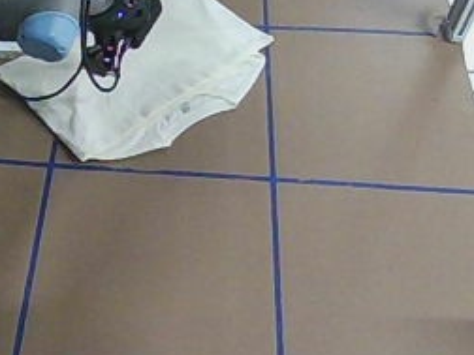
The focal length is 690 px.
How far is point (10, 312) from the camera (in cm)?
108.5
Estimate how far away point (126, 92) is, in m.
1.34
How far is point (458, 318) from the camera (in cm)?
108.1
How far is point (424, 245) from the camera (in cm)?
115.9
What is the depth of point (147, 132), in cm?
128.7
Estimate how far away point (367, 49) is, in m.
1.42
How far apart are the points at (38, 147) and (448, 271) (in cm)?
73.3
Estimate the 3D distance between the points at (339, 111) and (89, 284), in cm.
59.1
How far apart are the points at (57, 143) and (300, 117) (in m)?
0.46
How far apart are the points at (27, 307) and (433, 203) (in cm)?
71.4
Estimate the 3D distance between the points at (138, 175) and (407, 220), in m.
0.47
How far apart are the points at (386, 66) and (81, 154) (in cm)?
64.6
